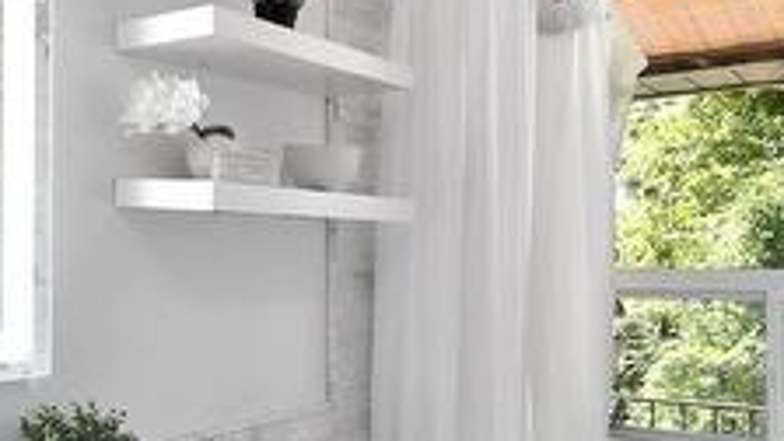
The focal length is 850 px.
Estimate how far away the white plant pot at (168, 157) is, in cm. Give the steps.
Endpoints: (133, 137), (202, 174)
Physical size ≈ 17.2 cm
Size in the image = √((202 - 133)² + (174 - 137)²) = 78 px
Distance = focal length × physical size / size in the image = 850 × 17.2 / 78 = 187.4 cm
